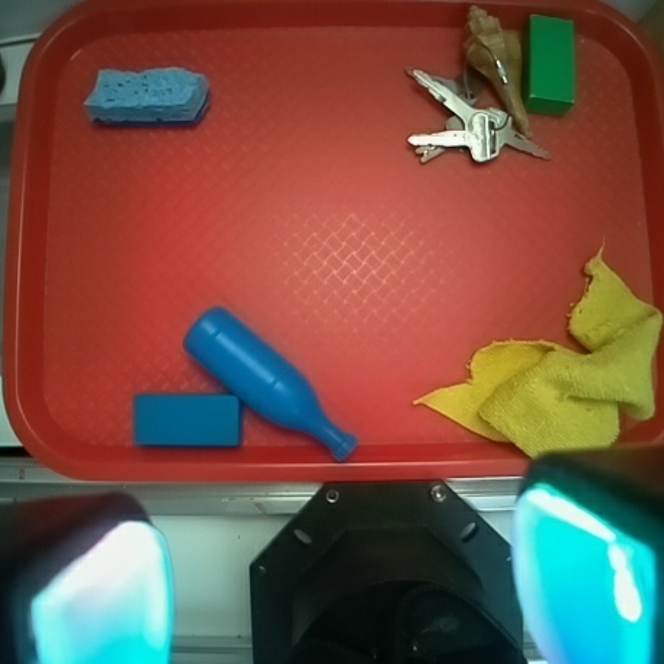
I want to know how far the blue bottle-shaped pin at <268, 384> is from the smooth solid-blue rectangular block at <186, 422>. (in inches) Approximately 2.1 in.
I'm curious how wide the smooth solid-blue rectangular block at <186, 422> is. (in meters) Approximately 0.030 m.
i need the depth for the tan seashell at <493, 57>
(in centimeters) Approximately 27.8 cm.
